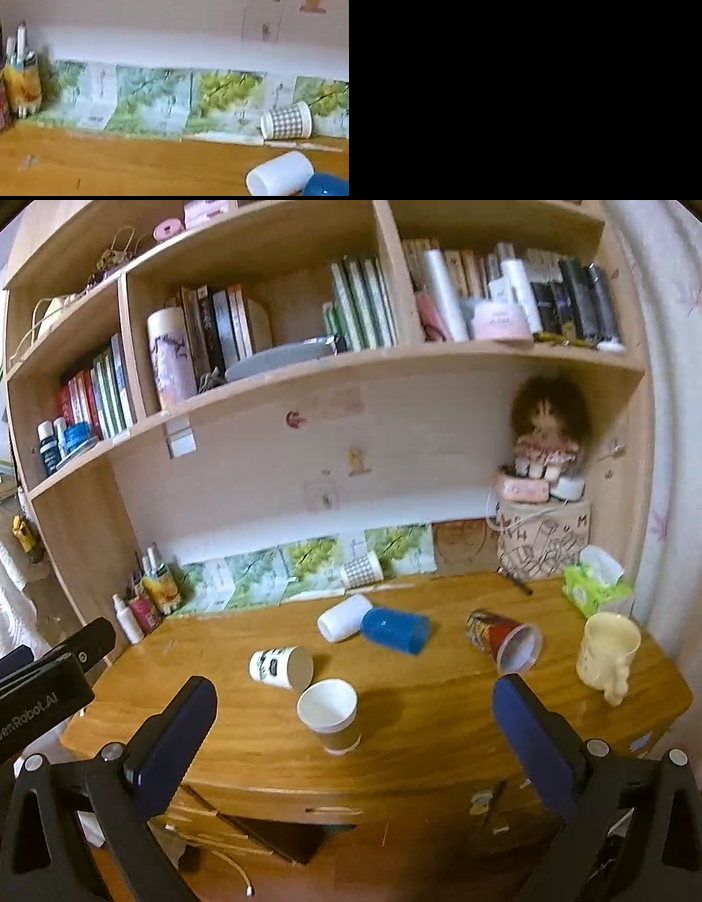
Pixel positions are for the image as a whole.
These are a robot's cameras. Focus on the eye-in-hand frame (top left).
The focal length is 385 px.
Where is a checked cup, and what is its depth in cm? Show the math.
Position in the image: (285, 121)
Opposite edges: (260, 125), (312, 119)
Size in the image = √((312 - 260)² + (125 - 119)²) = 52 px
Real size ≈ 9.8 cm
Distance from the camera = focal length × real size / size in the image = 385 × 9.8 / 52 = 72.6 cm
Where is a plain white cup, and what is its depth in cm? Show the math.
Position in the image: (279, 175)
Opposite edges: (249, 192), (311, 164)
Size in the image = √((311 - 249)² + (192 - 164)²) = 68 px
Real size ≈ 10.3 cm
Distance from the camera = focal length × real size / size in the image = 385 × 10.3 / 68 = 58.3 cm
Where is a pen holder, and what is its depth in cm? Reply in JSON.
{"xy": [9, 90], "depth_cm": 70.3}
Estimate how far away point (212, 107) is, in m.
0.781
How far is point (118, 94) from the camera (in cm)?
79.3
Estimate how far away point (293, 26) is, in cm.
68.9
